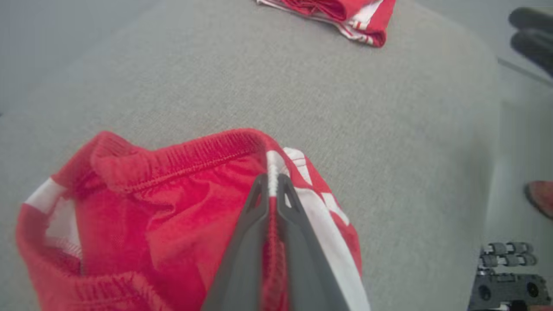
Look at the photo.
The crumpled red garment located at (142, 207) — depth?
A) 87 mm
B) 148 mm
B)
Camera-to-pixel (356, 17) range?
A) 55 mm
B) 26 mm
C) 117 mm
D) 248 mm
D)
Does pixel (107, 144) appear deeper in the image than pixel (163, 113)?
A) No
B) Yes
A)
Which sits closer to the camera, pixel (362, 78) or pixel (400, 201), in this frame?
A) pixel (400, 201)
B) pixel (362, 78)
A)
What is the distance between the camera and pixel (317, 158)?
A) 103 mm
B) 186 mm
B)
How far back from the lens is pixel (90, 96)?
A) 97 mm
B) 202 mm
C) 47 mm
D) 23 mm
B)
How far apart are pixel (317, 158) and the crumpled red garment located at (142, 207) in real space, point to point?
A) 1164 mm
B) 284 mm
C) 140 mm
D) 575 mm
C)
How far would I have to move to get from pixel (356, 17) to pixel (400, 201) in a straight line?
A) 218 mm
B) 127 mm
A)
